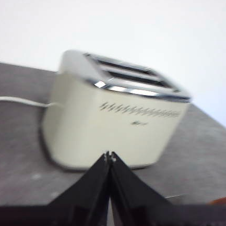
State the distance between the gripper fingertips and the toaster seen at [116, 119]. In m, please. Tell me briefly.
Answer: About 0.246 meters straight-line.
